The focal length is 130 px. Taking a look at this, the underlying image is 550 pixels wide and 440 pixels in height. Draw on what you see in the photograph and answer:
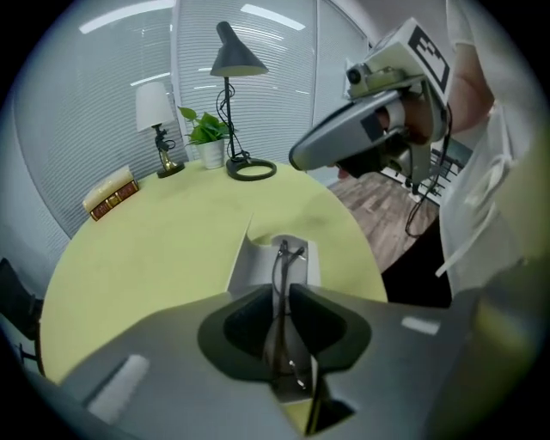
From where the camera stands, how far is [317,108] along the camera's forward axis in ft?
3.063

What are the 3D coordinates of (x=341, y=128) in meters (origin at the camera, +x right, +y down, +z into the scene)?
(0.044, -0.062, 0.073)

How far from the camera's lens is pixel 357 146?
0.078m

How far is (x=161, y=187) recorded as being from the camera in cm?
34.8

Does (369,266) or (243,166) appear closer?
(369,266)

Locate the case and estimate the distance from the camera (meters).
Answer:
(250, 262), 0.154 meters

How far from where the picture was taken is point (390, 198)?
1.618 meters

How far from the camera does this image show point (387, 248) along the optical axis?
3.218 feet

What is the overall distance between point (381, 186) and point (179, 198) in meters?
2.694

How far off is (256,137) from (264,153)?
0.134 m

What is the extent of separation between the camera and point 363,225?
3.973ft

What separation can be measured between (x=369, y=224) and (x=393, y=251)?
372 millimetres

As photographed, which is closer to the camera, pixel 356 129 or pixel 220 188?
pixel 356 129

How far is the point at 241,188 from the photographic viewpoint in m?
0.309

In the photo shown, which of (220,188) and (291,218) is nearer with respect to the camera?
(291,218)

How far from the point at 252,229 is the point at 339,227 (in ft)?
0.488

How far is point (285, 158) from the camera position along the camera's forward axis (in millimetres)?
1062

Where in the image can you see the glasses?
(280, 259)

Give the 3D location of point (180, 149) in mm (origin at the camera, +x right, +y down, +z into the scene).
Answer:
(-582, -412, 609)
